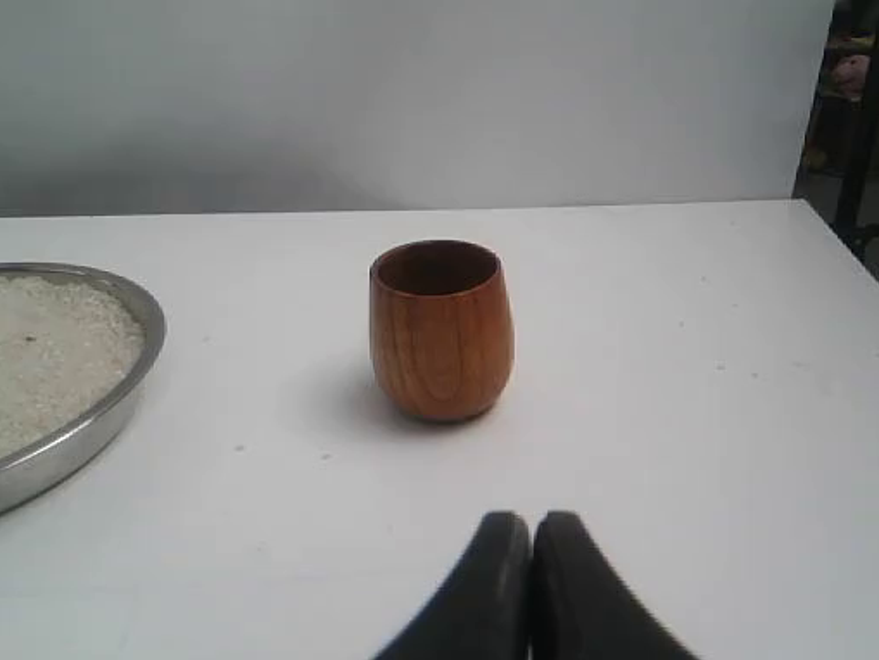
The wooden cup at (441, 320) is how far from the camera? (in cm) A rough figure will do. 39
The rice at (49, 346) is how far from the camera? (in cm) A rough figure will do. 48
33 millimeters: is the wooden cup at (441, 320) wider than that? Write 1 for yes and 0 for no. 1
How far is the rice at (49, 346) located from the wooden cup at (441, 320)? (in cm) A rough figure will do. 24
